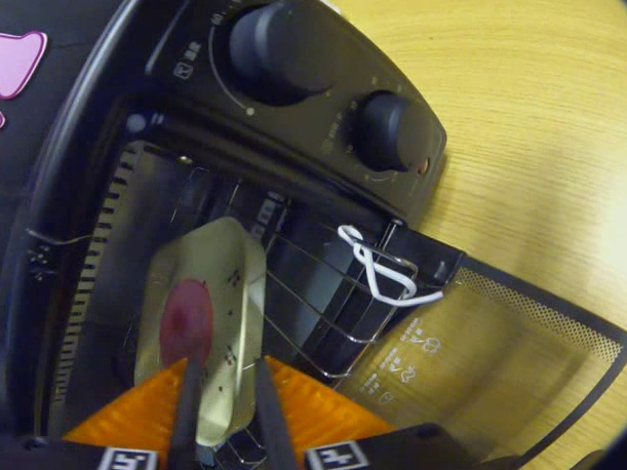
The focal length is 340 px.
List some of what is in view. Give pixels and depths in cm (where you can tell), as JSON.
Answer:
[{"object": "wooden tabletop", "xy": [558, 153]}, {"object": "glass door", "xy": [476, 358]}, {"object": "open toaster oven", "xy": [220, 153], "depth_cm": 9.9}, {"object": "wire rack", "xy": [317, 297]}, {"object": "white cord", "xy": [384, 271]}, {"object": "small pale plate", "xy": [214, 297]}]

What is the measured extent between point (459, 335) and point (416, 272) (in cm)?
7.4

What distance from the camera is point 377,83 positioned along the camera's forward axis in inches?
5.05

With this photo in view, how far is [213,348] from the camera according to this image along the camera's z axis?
0.546 ft

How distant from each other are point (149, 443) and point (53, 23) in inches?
27.23

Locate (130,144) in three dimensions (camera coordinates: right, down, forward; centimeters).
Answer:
(-4.9, -2.9, 7.9)

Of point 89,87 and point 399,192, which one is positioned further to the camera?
point 399,192

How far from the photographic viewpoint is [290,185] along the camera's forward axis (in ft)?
0.407

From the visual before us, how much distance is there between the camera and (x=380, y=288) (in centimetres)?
15.6

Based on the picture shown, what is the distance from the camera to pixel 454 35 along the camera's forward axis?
0.211 m

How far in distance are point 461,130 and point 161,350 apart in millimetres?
270

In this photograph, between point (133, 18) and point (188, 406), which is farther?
point (188, 406)

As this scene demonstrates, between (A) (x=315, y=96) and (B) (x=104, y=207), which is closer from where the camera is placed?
(B) (x=104, y=207)

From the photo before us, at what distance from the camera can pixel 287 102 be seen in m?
0.100

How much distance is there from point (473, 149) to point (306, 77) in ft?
0.502

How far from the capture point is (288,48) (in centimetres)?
8.5

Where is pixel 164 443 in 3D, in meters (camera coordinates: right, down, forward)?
(-0.035, 0.067, 0.069)

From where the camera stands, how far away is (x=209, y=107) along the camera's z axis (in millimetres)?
86
